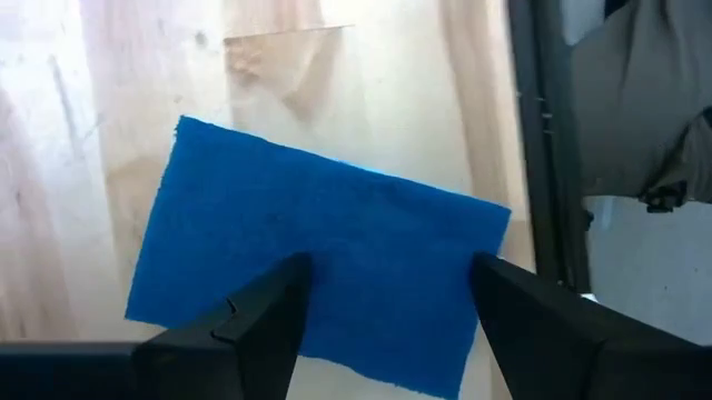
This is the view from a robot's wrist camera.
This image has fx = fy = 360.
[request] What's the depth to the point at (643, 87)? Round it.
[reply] 13 inches
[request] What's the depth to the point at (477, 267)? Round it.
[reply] 4 inches
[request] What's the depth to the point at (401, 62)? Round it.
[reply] 5 inches
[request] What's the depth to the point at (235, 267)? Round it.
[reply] 4 inches
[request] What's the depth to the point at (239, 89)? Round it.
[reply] 5 inches
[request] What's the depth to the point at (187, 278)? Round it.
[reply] 4 inches
